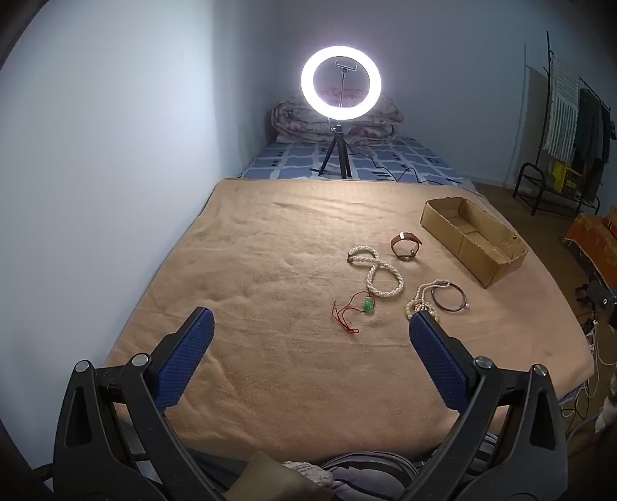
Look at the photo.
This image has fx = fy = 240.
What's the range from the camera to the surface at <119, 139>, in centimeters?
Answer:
29.9
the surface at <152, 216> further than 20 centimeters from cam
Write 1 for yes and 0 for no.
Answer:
1
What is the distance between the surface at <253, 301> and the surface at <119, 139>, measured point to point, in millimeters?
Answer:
392
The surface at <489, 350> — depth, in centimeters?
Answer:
27.8
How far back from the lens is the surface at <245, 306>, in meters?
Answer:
0.378
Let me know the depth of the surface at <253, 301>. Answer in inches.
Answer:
15.2
